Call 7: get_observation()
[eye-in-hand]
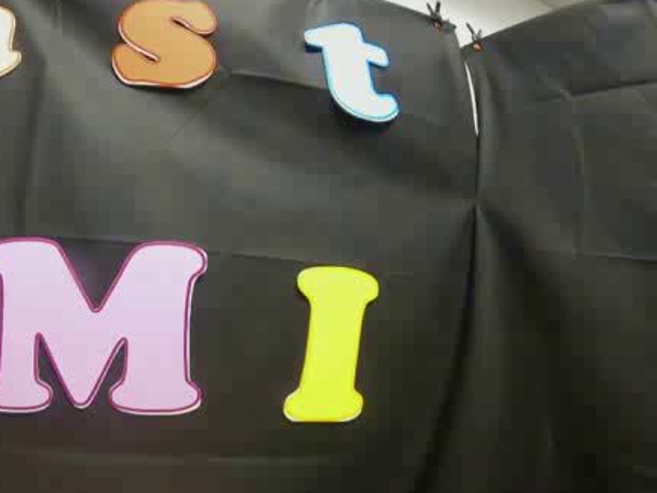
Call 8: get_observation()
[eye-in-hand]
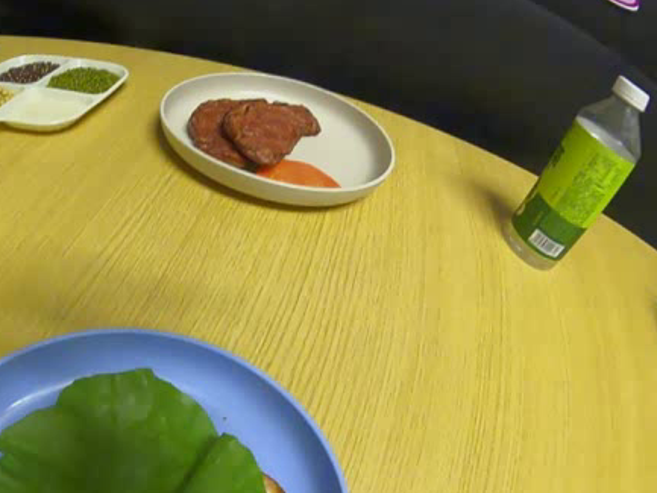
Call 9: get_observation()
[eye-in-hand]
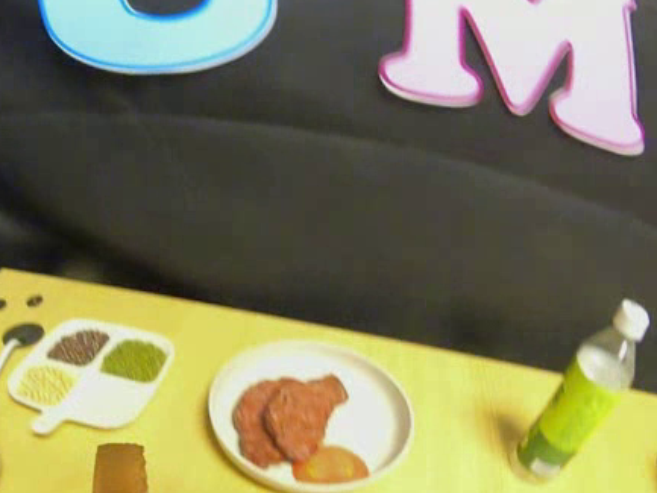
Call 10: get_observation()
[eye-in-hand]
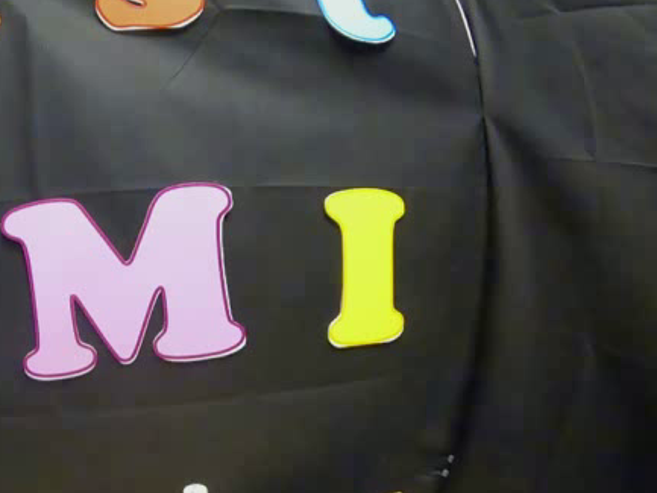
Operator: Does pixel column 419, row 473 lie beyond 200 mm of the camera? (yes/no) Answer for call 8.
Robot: Yes
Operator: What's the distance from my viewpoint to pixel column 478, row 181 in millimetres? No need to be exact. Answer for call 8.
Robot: 517
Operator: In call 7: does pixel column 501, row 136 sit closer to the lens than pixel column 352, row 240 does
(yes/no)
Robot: No
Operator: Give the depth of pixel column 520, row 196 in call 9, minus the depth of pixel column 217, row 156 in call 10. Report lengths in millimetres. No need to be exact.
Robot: -190
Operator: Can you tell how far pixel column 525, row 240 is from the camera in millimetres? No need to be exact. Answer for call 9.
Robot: 604
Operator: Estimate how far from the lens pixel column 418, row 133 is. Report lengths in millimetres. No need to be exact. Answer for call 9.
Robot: 560
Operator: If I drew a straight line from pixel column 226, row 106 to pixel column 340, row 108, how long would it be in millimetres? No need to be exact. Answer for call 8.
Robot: 123
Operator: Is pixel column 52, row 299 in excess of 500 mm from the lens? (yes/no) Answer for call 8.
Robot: No
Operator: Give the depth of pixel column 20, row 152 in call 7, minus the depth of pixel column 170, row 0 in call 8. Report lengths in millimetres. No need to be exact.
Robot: 153
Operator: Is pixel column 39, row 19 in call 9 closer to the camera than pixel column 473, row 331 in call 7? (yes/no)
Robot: Yes
